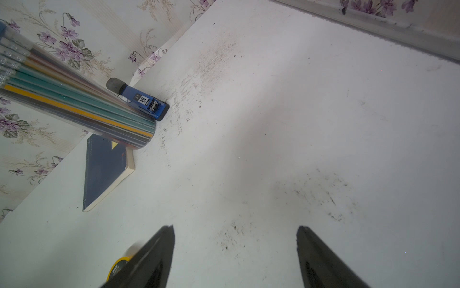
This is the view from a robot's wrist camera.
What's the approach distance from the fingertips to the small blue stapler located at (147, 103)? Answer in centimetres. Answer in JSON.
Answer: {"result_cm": 23.8}
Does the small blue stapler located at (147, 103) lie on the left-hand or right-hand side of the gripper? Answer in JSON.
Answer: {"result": "left"}
